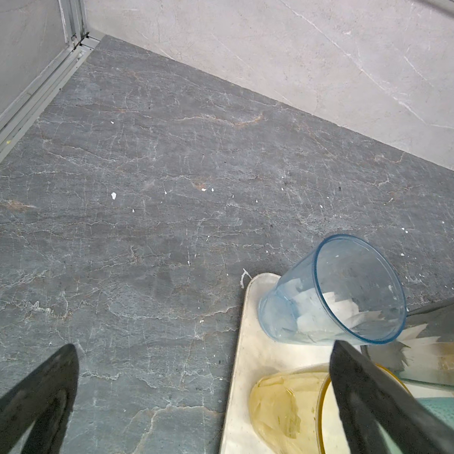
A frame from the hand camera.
Q1. To get my fingers lined up with the tall translucent blue tumbler near <320, 301>, which way and how far do I move sideways in centimetres? Positive means right.
A1. 8.9

Q2. how much further does the gripper need to advance to be level with the tall translucent blue tumbler near <320, 301>
Measure in centimetres.
A2. 8.2

